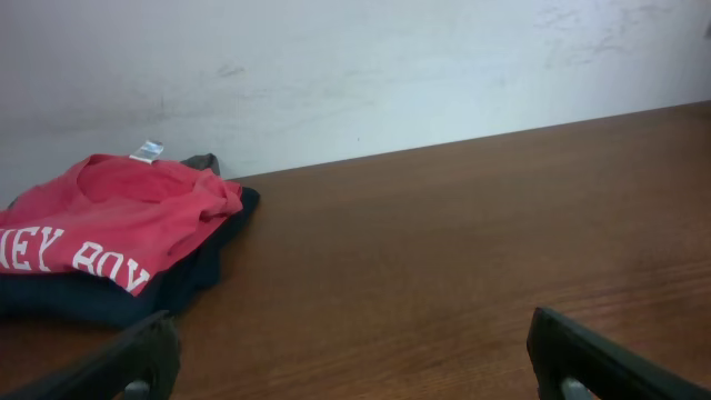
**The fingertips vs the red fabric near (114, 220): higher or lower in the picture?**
Lower

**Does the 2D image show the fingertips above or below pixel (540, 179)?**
Below

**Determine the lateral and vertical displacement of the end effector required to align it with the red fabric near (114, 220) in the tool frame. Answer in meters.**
Left by 0.228 m, down by 0.094 m

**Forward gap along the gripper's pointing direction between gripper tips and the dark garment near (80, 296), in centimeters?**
17.0 cm

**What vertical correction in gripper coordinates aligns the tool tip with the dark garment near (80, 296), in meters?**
Down by 0.138 m

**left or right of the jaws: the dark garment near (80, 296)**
Left

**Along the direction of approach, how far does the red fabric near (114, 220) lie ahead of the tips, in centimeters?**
22.4 cm

